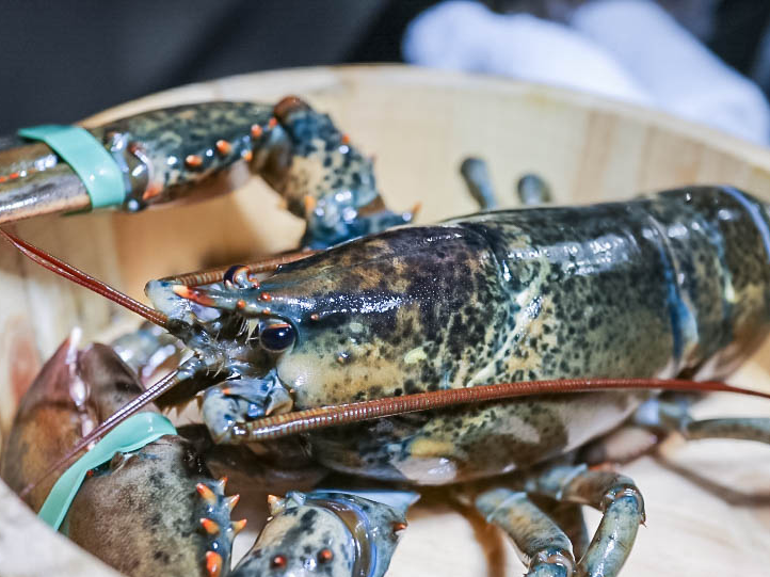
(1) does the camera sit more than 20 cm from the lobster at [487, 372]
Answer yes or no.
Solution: Yes.
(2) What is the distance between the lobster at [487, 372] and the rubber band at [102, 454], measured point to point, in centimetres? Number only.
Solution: 13.0
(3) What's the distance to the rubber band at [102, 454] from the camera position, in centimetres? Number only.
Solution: 41.2
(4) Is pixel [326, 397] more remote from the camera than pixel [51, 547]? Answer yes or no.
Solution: Yes.
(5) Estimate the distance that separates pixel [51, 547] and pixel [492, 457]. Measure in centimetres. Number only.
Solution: 16.9
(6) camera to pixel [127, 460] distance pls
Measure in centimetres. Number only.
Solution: 40.8
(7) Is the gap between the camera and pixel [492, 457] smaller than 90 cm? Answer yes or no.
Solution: Yes.
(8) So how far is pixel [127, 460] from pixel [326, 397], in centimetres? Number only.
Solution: 6.8
